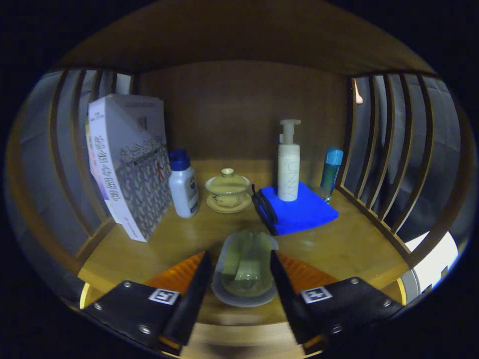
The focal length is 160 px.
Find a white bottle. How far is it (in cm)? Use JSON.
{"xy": [182, 185], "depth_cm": 24.8}
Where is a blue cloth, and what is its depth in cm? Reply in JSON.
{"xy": [304, 213], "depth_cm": 26.5}
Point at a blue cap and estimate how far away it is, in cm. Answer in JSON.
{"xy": [180, 160], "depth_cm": 23.8}
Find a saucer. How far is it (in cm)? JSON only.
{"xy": [213, 205], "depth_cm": 29.7}
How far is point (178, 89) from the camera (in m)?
0.28
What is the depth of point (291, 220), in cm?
25.1
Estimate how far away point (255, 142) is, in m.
0.35
